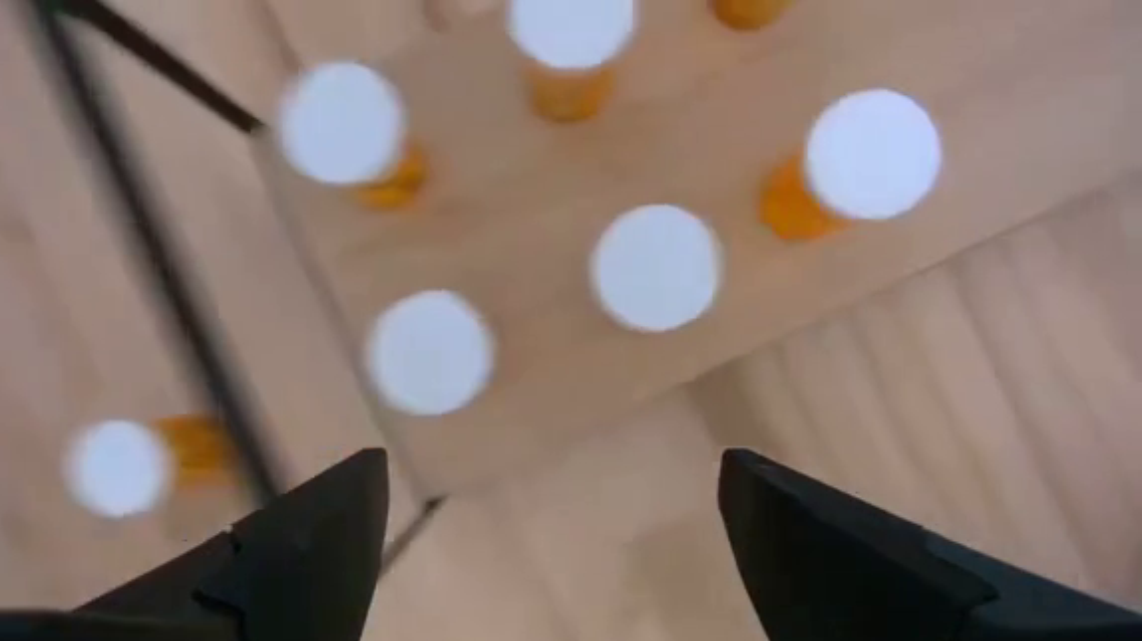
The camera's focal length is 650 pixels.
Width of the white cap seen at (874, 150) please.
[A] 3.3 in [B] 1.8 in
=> [B] 1.8 in
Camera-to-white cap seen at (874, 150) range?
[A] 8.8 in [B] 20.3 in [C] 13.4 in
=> [A] 8.8 in
